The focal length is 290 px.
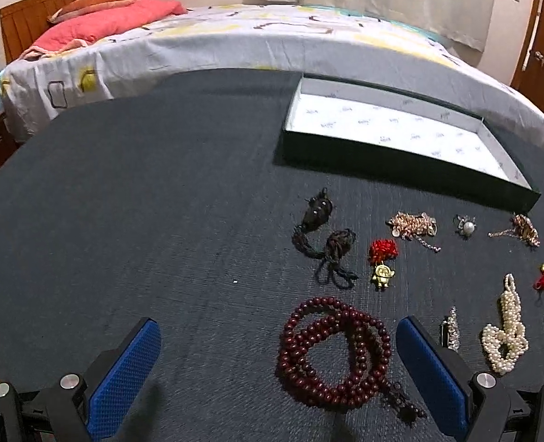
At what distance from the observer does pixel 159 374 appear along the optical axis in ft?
0.458

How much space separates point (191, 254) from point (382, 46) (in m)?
0.605

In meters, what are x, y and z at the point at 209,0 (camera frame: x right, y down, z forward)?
(-0.459, -1.600, 1.567)

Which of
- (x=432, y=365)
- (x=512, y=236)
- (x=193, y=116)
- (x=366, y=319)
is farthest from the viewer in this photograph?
(x=193, y=116)

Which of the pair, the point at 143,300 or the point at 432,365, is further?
the point at 143,300

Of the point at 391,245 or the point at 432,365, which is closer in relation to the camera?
the point at 432,365

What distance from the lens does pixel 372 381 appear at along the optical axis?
132mm

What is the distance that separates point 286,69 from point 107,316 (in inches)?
23.54

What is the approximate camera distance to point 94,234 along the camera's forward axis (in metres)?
0.212

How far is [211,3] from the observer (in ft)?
5.181

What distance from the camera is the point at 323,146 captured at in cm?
26.2

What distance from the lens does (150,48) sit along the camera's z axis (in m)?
0.597

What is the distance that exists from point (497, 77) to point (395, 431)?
8.051ft

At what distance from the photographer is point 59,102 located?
2.282 feet

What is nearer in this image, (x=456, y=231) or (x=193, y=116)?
(x=456, y=231)

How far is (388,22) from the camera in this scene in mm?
1394

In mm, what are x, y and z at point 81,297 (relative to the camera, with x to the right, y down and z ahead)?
(-141, 53, 170)

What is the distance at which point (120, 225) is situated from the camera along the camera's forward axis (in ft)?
0.721

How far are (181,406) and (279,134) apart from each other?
0.956 feet

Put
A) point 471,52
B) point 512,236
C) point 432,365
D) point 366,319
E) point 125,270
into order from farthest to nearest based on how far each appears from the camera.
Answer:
point 471,52 > point 512,236 > point 125,270 > point 366,319 > point 432,365

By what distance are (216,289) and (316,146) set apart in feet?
0.529

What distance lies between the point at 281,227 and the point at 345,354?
109 millimetres

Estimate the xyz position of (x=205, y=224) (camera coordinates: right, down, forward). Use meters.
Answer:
(-0.053, 0.002, 0.223)
